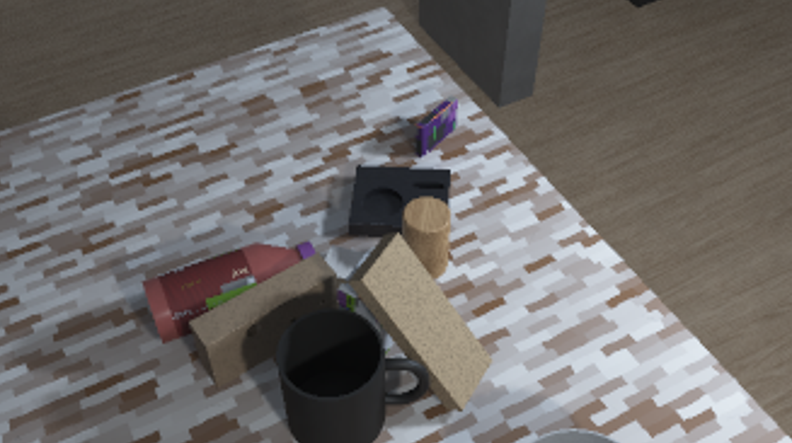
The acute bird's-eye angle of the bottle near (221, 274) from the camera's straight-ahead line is 65 deg.
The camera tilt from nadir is 42 deg.
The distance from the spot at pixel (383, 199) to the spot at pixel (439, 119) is 116 mm.
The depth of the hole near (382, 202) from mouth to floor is 9 mm.
